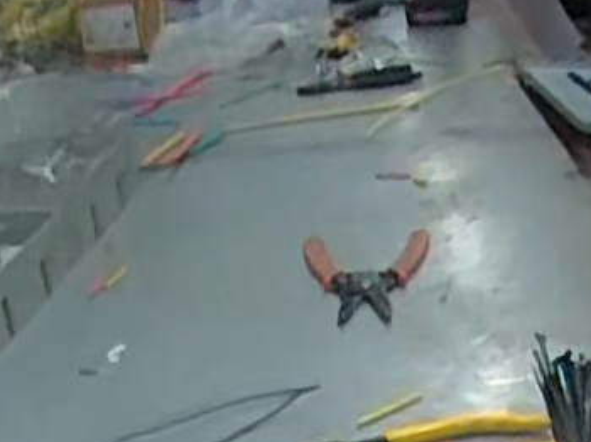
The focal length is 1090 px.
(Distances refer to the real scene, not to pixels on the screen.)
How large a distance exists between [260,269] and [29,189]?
22.4 cm

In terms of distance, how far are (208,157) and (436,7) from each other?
0.959 metres

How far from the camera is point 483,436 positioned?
689 millimetres

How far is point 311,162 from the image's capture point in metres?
1.251

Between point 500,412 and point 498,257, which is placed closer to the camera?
point 500,412

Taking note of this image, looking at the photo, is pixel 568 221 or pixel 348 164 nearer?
pixel 568 221

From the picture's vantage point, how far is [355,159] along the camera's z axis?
49.11 inches

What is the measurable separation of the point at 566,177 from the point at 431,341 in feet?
1.250

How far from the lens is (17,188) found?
101.1 cm

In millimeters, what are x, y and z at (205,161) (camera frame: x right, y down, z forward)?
(-104, -70, 1266)

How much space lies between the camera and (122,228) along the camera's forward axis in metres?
1.101

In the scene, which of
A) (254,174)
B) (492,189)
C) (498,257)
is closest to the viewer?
(498,257)

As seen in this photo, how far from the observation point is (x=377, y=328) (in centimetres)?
85.0

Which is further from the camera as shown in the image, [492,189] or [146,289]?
[492,189]

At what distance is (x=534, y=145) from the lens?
1244 mm

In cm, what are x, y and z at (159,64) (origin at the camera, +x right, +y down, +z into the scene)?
(-22.7, -26.2, 183.0)

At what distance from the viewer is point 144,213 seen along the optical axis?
3.788 ft

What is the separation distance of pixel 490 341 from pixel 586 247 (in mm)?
194

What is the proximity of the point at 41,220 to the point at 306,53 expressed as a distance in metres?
0.828

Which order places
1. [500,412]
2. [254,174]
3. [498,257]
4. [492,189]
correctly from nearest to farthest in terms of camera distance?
[500,412] < [498,257] < [492,189] < [254,174]

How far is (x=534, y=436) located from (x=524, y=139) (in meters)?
0.649

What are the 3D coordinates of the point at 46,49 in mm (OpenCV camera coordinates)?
(-413, -285, 1825)

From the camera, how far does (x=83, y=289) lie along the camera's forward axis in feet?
3.183
